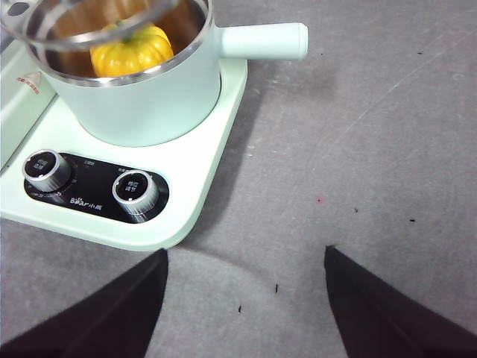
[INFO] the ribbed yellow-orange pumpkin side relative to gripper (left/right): left
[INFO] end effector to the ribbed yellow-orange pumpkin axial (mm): 232
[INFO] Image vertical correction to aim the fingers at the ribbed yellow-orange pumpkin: up
